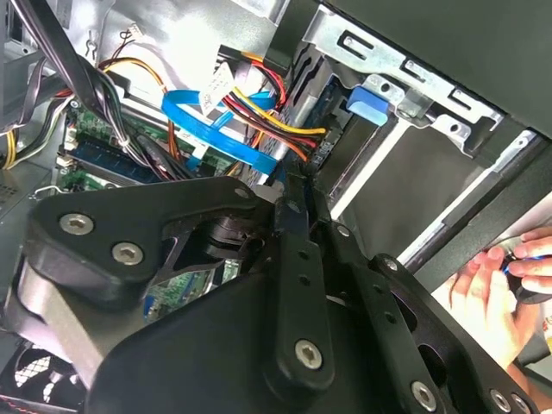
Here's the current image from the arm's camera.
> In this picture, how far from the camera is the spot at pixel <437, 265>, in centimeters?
Approximately 16.6 centimeters.
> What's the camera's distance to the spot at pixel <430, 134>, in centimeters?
Estimated at 21.3 centimeters.
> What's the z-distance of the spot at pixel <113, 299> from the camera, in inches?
2.6 inches.
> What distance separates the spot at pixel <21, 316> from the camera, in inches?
Roughly 2.9 inches.
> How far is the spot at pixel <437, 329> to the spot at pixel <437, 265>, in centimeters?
It's about 7.6 centimeters.
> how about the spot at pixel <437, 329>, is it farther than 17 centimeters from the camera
No
